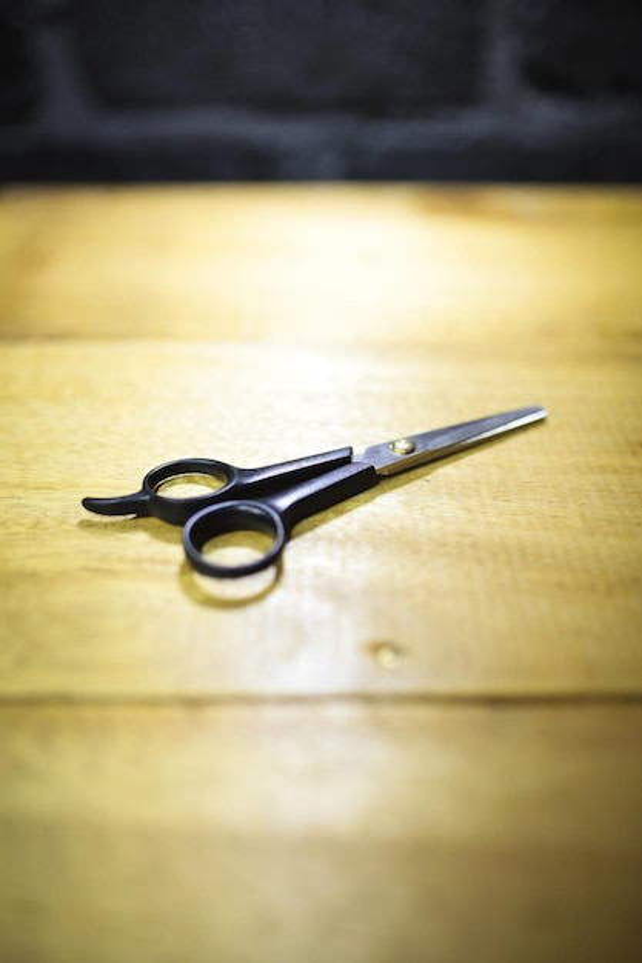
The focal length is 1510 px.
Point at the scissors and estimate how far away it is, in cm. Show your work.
Location: (287, 489)
Endpoints: (88, 508), (545, 416)
Span in pixels = sqrt((545 - 88)^2 + (508 - 416)^2) = 466 px
Physical span: about 16.2 cm
Distance = focal length * physical span / span in pixels = 1510 * 16.2 / 466 = 52.5 cm
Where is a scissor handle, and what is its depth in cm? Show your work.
Location: (222, 494)
Endpoints: (86, 506), (351, 457)
Span in pixels = sqrt((351 - 86)^2 + (506 - 457)^2) = 269 px
Physical span: about 9.4 cm
Distance = focal length * physical span / span in pixels = 1510 * 9.4 / 269 = 52.8 cm
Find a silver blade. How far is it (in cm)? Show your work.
Location: (445, 440)
Endpoints: (354, 460), (545, 411)
Span in pixels = sqrt((545 - 354)^2 + (460 - 411)^2) = 197 px
Physical span: about 7.2 cm
Distance = focal length * physical span / span in pixels = 1510 * 7.2 / 197 = 55.2 cm
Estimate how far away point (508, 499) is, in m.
0.532
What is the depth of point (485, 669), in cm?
46.4
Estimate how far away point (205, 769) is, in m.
0.439
